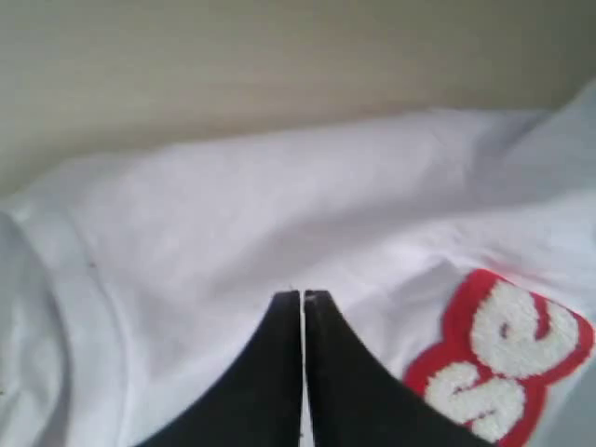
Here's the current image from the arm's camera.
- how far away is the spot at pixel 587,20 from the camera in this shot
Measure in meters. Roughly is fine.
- approx. 0.24 meters
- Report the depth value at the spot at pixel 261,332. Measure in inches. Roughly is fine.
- approx. 4 inches
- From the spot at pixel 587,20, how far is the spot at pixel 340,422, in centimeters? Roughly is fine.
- approx. 26 centimeters
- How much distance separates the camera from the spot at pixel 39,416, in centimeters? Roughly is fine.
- approx. 17 centimeters
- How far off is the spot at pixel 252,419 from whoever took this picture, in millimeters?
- approx. 64 millimeters
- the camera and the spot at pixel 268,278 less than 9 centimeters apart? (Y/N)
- N
